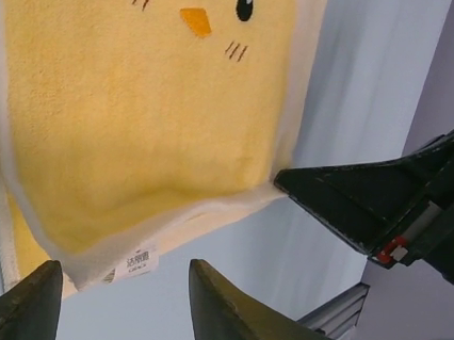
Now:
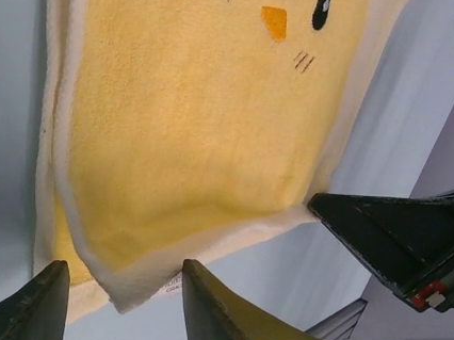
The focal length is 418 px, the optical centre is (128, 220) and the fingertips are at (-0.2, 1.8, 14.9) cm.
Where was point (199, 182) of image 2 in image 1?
[150, 172]
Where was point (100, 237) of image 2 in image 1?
[58, 228]
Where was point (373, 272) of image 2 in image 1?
[341, 236]
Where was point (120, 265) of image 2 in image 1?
[79, 250]
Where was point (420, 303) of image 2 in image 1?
[386, 259]
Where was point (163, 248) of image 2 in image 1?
[120, 233]
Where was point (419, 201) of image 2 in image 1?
[373, 165]
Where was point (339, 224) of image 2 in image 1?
[304, 195]
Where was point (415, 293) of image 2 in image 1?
[380, 250]
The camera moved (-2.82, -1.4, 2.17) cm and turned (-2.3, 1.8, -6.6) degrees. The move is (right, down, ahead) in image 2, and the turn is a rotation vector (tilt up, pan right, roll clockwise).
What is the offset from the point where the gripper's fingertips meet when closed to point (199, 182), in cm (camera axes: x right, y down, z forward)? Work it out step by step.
In image 1: (150, 172)
Lens distortion: small
Without the rotation = (150, 172) rotated by (2.3, -1.8, 6.6) degrees = (143, 157)
Parallax in x = 143 − 199 = -56 px
Pixels from centre = 143 − 128 = 15 px
Depth = (focal length × move right − pixels from centre × move ahead) / parallax = (418 × (-2.82) − 15 × 2.17) / (-56) = (-1178.76 − 32.55) / (-56) = -1211.31 / (-56) = 21.6 cm
Right of the camera = (x − centre x) × depth / focal length = (199 − 128) × 21.6 / 418 = 3.7 cm
Down from the camera = (y − centre y) × depth / focal length = (182 − 220) × 21.6 / 418 = -2.0 cm
Offset = (right, down, depth) − fingertips = (3.7, -2.0, 21.6) − (-0.2, 1.8, 14.9) = (3.9, -3.8, 6.7) cm
Between the fingers? no
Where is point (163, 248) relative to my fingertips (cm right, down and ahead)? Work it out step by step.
In image 1: (120, 233)
Lens distortion: small
Without the rotation = (120, 233) rotated by (2.3, -1.8, 6.6) degrees = (106, 214)
Parallax in x = 106 − 163 = -57 px
Pixels from centre = 106 − 128 = -22 px
Depth = (focal length × move right − pixels from centre × move ahead) / parallax = (418 × (-2.82) − (-22) × 2.17) / (-57) = (-1178.76 − (-47.74)) / (-57) = -1131.02 / (-57) = 19.8 cm
Right of the camera = (x − centre x) × depth / focal length = (163 − 128) × 19.8 / 418 = 1.7 cm
Down from the camera = (y − centre y) × depth / focal length = (248 − 220) × 19.8 / 418 = 1.3 cm
Offset = (right, down, depth) − fingertips = (1.7, 1.3, 19.8) − (-0.2, 1.8, 14.9) = (1.9, -0.5, 4.9) cm
Between the fingers? no
